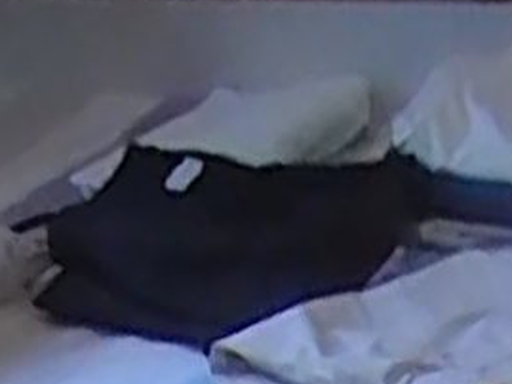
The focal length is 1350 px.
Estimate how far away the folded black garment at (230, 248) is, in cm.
112.8
